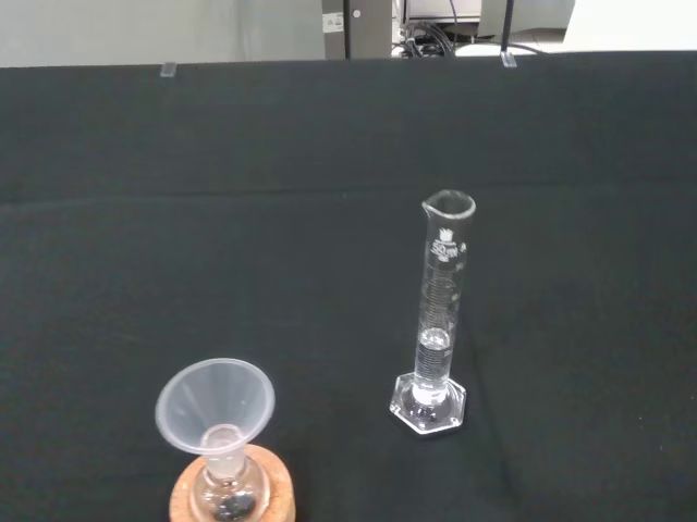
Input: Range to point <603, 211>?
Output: 71.3 cm.
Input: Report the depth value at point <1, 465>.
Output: 48.8 cm.
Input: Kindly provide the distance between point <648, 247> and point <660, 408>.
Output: 20.2 cm.
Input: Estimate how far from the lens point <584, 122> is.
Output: 85.4 cm.
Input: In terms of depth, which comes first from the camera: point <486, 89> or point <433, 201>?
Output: Point <433, 201>.
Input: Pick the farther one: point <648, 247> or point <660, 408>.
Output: Point <648, 247>.
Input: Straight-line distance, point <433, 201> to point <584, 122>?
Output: 53.3 cm.
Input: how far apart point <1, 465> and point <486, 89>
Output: 72.9 cm.
